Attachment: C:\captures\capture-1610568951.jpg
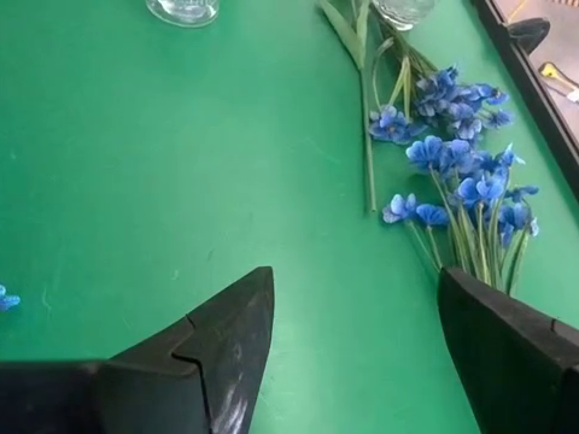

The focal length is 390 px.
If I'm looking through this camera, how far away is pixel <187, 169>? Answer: 293 mm
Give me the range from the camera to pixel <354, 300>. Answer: 271 mm
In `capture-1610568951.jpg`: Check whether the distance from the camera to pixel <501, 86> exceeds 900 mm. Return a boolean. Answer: false
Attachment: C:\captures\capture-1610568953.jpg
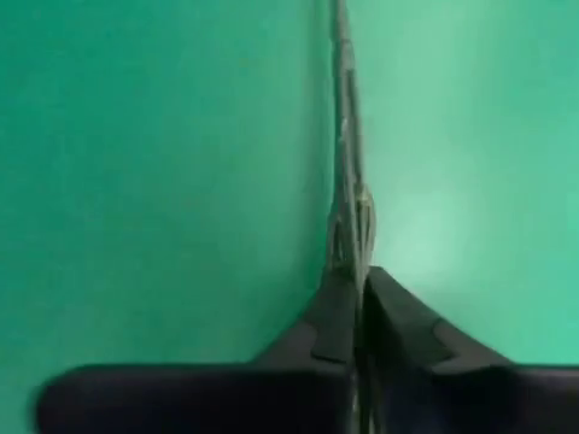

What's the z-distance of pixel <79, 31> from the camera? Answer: 140 mm
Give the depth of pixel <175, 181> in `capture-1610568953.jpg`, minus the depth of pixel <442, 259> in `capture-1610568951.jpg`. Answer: -168 mm
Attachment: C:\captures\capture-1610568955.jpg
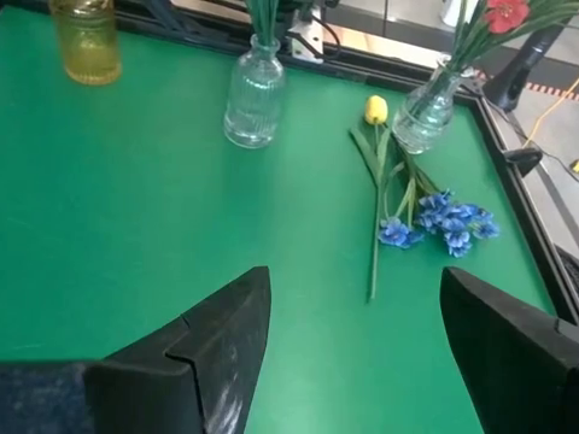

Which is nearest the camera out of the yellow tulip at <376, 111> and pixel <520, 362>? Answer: pixel <520, 362>
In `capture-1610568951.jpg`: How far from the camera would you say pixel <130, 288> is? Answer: 243 mm
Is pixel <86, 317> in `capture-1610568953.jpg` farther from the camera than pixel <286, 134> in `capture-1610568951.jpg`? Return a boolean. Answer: false
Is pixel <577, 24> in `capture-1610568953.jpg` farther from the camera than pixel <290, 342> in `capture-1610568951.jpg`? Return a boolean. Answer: false
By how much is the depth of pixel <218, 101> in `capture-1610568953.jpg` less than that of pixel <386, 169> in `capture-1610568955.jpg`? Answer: 392 mm
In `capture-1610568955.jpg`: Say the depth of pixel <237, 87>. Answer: 442 mm
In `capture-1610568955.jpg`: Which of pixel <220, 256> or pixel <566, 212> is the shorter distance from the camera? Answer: pixel <220, 256>
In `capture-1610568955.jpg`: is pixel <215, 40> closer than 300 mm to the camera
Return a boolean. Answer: false
